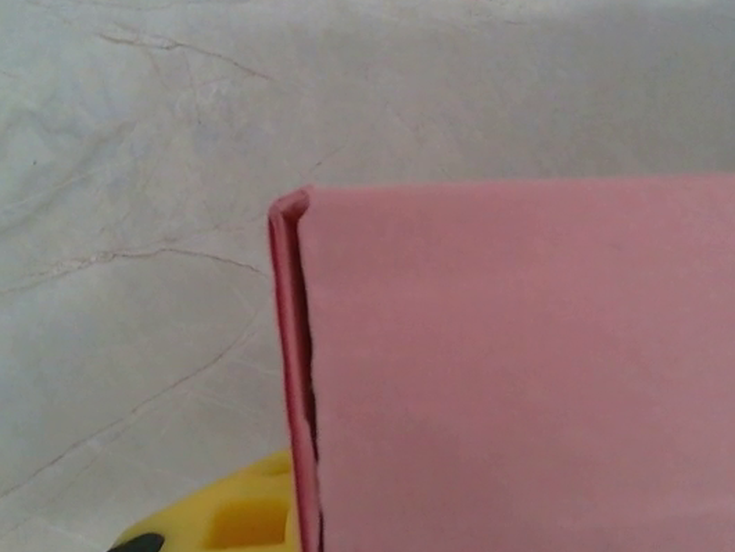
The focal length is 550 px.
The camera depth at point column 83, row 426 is fourteen centimetres.
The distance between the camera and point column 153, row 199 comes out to fourteen centimetres.
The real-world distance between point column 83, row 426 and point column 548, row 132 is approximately fifteen centimetres.
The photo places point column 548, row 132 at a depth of fifteen centimetres.
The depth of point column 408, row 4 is fifteen centimetres.
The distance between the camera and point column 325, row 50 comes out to fifteen centimetres.
